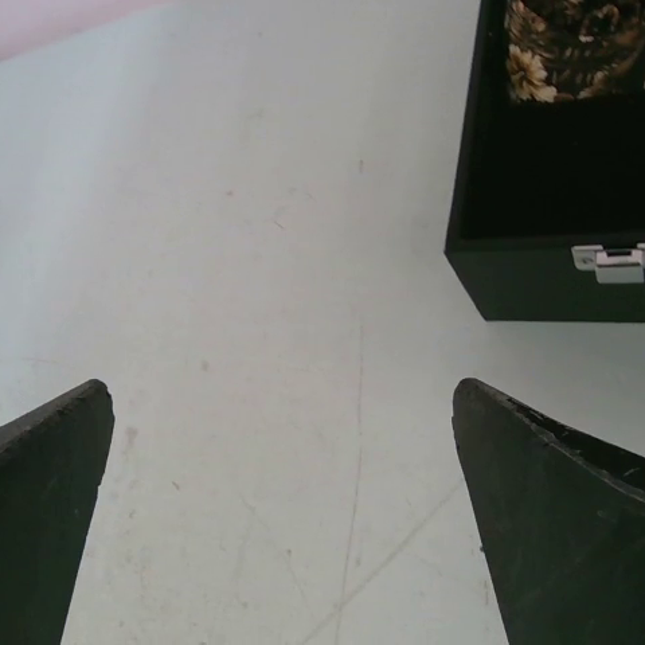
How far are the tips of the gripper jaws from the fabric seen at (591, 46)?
Looks like 0.211 metres.
